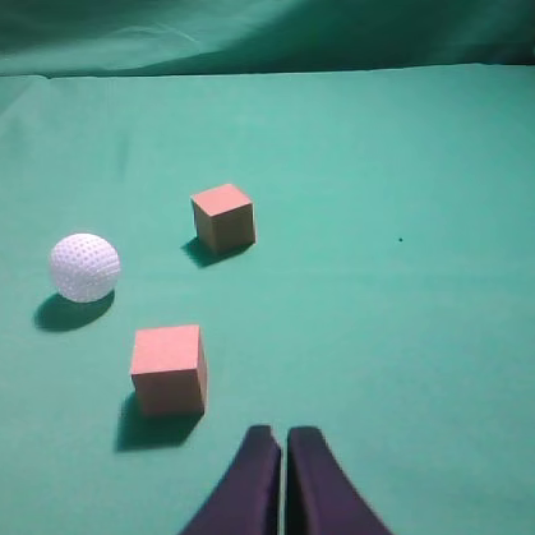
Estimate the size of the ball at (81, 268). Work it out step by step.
Real size ~ 3.8 cm
Endpoints: (50, 268), (120, 268)
Size in pixels = 120 - 50 = 70 px
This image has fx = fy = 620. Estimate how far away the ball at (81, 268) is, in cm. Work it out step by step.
Depth = focal length * real size / size in pixels = 620 * 3.8 / 70 = 33.7 cm
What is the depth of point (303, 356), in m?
0.323
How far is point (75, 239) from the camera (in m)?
0.357
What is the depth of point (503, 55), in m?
0.639
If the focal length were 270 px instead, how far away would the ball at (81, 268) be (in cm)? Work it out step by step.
Depth = focal length * real size / size in pixels = 270 * 3.8 / 70 = 14.7 cm
